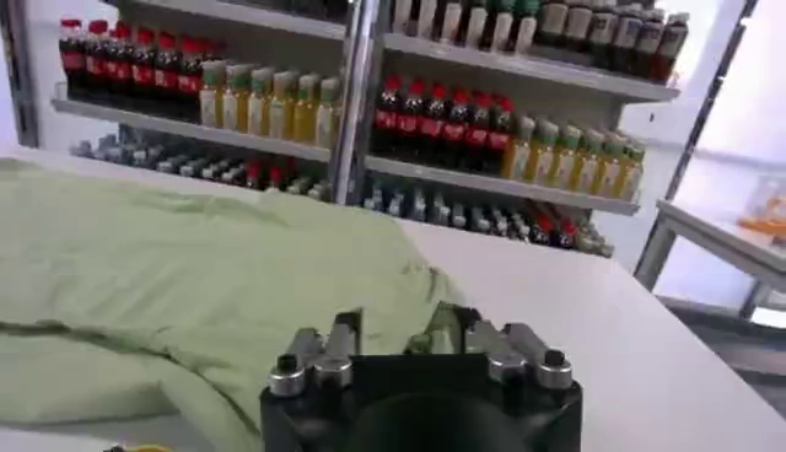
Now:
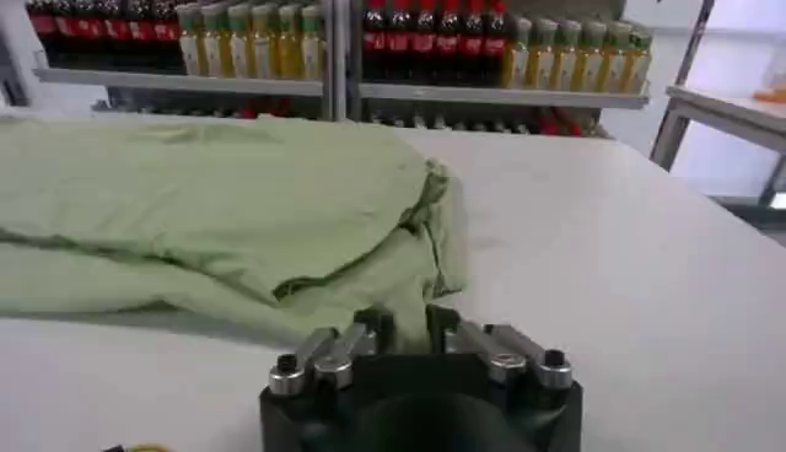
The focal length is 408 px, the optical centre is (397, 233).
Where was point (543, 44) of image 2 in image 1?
[544, 144]
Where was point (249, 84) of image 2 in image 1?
[260, 142]
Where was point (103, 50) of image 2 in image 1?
[125, 92]
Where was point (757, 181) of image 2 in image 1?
[738, 294]
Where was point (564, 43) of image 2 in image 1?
[563, 146]
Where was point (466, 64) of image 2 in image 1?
[469, 152]
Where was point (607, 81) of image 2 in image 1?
[601, 186]
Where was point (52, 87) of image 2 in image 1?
[65, 118]
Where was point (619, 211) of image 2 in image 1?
[610, 344]
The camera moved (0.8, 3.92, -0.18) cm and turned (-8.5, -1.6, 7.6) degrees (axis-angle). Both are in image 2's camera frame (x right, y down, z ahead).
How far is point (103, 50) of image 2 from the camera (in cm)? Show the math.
Match in image 1: (125, 92)
Lens distortion: small
Without the rotation = (125, 92) rotated by (8.5, 1.6, -7.6) degrees = (105, 63)
Disparity in y = 63 - 50 = 13 px
Pixels from centre = 63 - 233 = -170 px
Depth = (focal length * move down - pixels from centre * move ahead) / disparity = (408 * 3.92 - (-170) * (-0.18)) / 13 = (1599.36 - 30.6) / 13 = 1568.76 / 13 = 120.7 cm
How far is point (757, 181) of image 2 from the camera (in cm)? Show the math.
Match in image 1: (738, 294)
Lens distortion: small
Without the rotation = (738, 294) rotated by (8.5, 1.6, -7.6) degrees = (758, 187)
Disparity in y = 187 - 181 = 6 px, too small to triangulate
Depth by eye ≈ 207.8 cm
